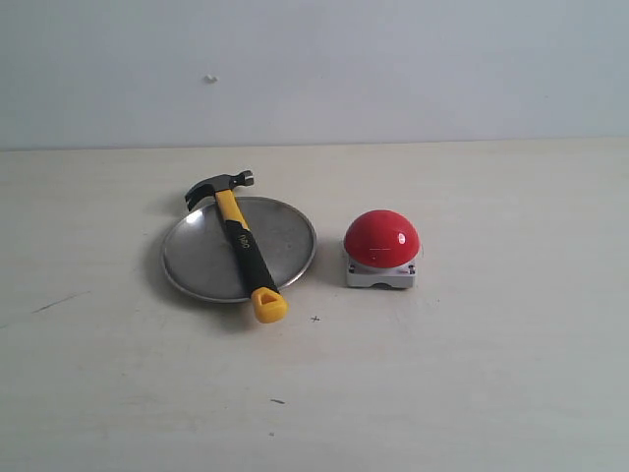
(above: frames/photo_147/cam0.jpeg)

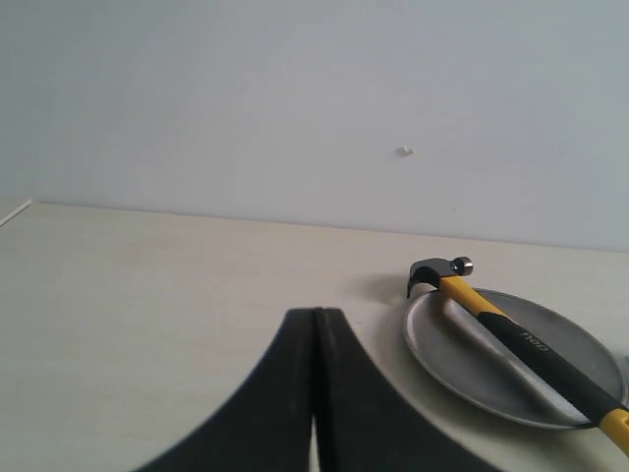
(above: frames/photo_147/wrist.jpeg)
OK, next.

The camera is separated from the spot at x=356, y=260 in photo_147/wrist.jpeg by 0.631 meters.
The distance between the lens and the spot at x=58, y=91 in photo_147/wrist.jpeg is 0.626 meters.
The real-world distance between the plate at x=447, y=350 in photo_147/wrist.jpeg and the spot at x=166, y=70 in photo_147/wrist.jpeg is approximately 0.467 meters.
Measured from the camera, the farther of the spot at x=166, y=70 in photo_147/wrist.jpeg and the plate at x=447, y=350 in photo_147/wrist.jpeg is the spot at x=166, y=70 in photo_147/wrist.jpeg.
